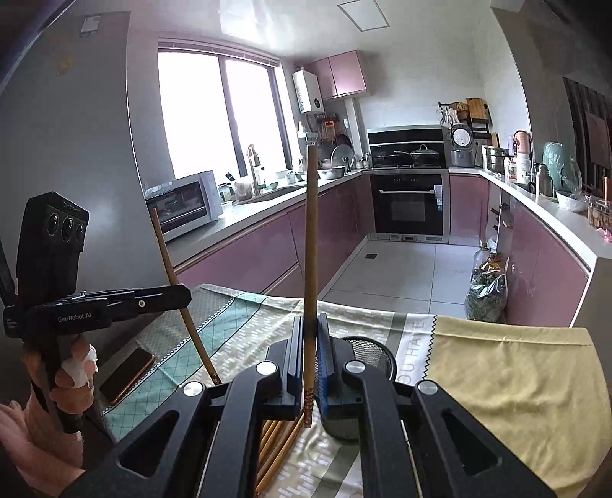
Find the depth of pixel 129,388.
0.30 metres.
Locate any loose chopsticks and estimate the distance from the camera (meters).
275,441, 0.23 metres
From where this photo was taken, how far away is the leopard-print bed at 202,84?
I can't spot any leopard-print bed.
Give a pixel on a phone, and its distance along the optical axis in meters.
128,374, 0.33 metres
